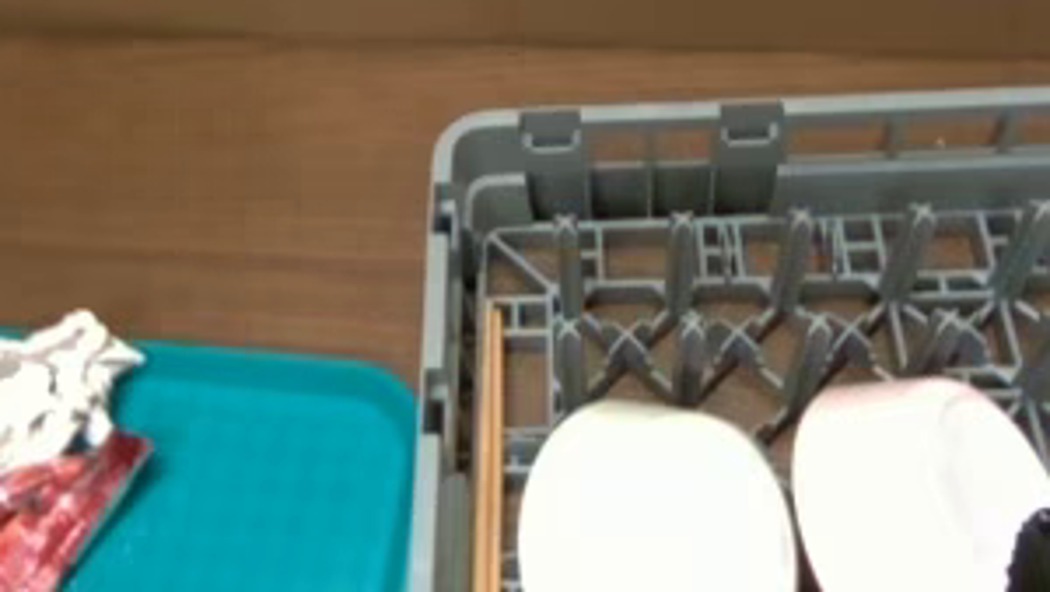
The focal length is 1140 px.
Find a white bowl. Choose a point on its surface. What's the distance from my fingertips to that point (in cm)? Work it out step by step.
Where the fingertips would meet: at (456, 569), depth ≈ 9.5 cm
White bowl: at (652, 527), depth ≈ 42.0 cm
Ahead = object depth - fingertip depth = 42.0 - 9.5 = 32.5 cm
Right of the fingertips ≈ 7.2 cm
Down from the fingertips ≈ 10.4 cm
Distance = sqrt(ahead^2 + right^2 + down^2) = sqrt(32.5^2 + 7.2^2 + 10.4^2) = 34.9 cm
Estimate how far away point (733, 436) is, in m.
0.441
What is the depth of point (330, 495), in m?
0.551
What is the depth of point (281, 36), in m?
0.751
